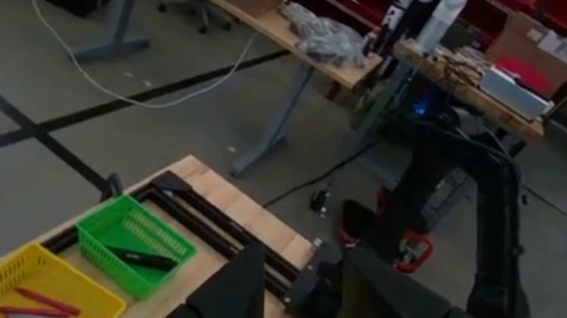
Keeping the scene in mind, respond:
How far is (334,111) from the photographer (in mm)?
3833

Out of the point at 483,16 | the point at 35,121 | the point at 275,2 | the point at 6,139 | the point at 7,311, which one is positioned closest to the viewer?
the point at 7,311

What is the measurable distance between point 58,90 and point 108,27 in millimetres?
1053

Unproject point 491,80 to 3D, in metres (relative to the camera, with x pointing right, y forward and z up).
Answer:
(0.947, 2.128, 0.354)

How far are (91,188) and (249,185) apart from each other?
0.835m

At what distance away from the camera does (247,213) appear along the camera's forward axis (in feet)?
3.004

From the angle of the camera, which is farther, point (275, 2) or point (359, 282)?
point (275, 2)

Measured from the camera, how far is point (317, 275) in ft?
2.564

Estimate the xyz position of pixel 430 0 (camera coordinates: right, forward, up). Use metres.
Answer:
(0.705, 2.274, 0.761)

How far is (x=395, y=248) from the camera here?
67.5 centimetres

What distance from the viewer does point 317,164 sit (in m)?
2.998

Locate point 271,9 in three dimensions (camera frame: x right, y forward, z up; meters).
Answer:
(-0.066, 2.458, 0.787)

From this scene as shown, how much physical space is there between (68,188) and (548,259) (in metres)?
3.263

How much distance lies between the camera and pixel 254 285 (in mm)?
83

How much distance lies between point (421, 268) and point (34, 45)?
8.492 ft

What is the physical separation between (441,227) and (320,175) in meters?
0.901

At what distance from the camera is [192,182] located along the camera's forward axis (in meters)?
0.911

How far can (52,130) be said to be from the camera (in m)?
2.141

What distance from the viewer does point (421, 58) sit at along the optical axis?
213.5cm

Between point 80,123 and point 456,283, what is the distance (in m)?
2.238

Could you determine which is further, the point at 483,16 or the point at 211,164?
the point at 483,16

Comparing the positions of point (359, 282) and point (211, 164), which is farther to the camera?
point (211, 164)

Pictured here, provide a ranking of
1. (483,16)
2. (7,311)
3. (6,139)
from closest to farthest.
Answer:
(7,311)
(6,139)
(483,16)
